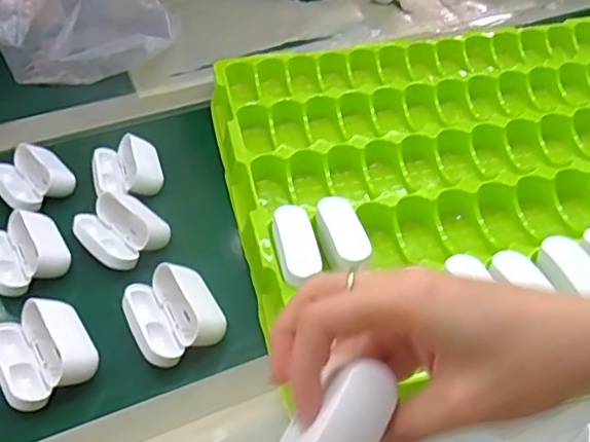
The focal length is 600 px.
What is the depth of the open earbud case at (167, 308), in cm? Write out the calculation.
Endpoints: (163, 262), (208, 346)
Physical size ≈ 6.0 cm
Apparent size = sqrt((208 - 163)^2 + (346 - 262)^2) = 95 px
Distance = focal length * physical size / apparent size = 600 * 6.0 / 95 = 37.9 cm
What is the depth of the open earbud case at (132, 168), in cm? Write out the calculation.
Endpoints: (91, 168), (162, 168)
Physical size ≈ 5.8 cm
Apparent size = 162 - 91 = 71 px
Distance = focal length * physical size / apparent size = 600 * 5.8 / 71 = 49.0 cm
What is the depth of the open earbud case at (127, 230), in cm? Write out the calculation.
Endpoints: (101, 193), (158, 249)
Physical size ≈ 5.9 cm
Apparent size = sqrt((158 - 101)^2 + (249 - 193)^2) = 80 px
Distance = focal length * physical size / apparent size = 600 * 5.9 / 80 = 44.2 cm
